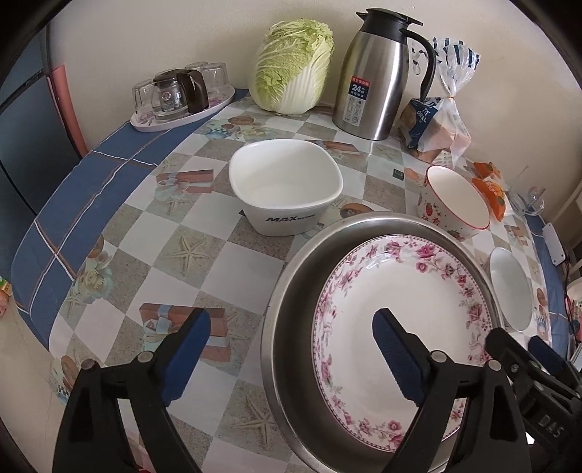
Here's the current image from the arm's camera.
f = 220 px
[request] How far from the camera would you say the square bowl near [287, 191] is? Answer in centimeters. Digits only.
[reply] 27.8
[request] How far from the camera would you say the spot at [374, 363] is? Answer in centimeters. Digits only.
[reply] 15.3
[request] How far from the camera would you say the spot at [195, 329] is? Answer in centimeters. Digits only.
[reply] 9.2
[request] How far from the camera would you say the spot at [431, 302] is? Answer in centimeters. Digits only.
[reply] 18.3
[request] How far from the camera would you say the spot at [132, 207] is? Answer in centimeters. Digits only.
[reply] 25.3
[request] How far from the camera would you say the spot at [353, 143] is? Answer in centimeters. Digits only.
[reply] 36.4
